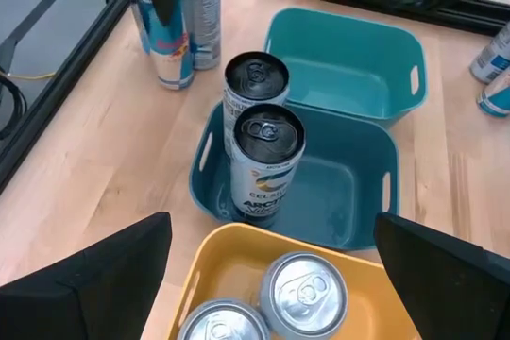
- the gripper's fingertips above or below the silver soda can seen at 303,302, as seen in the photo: above
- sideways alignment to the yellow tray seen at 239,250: 23 mm left
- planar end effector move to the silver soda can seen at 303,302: 25 mm right; 98 mm down
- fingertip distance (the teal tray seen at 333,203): 281 mm
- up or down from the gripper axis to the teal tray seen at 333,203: down
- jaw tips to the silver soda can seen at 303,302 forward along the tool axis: 68 mm
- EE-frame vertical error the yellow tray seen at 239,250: 127 mm down
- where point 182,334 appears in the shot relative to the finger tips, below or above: below
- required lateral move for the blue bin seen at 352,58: right
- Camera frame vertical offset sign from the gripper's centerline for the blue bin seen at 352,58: up
